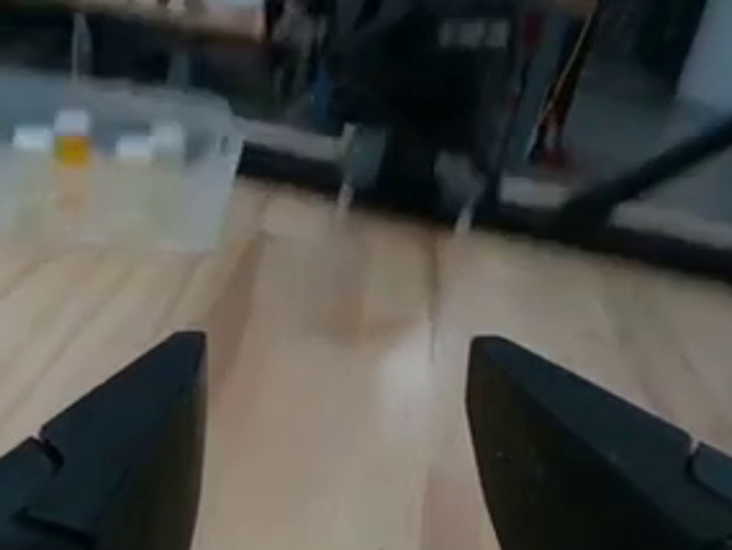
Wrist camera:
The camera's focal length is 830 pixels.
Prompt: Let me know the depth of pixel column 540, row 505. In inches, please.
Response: Approx. 3.4 inches

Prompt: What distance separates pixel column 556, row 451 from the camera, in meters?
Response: Approx. 0.083 meters

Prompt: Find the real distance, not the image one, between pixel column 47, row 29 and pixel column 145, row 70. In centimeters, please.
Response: Approx. 110.9 centimeters

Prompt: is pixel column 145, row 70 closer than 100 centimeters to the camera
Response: No

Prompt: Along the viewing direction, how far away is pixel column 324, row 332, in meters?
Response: Approx. 0.525 meters

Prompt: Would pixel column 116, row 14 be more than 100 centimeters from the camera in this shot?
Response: Yes

